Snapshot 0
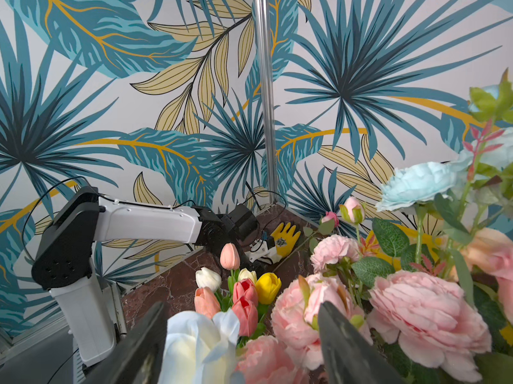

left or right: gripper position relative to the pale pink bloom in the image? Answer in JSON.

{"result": "left"}

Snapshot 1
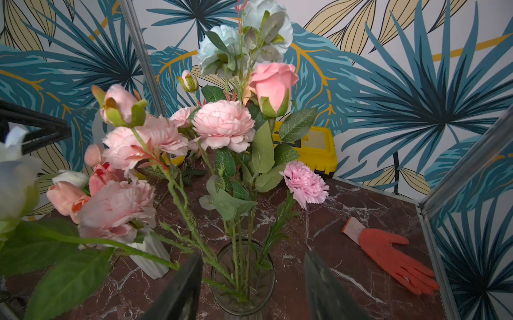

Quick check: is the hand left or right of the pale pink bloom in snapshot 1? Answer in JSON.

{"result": "right"}

